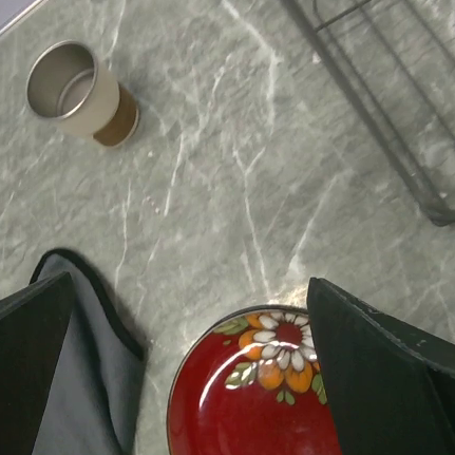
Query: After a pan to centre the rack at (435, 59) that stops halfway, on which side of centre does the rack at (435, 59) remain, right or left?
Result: Right
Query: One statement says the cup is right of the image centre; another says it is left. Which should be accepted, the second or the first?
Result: The second
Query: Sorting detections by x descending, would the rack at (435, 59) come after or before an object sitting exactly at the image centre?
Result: Before
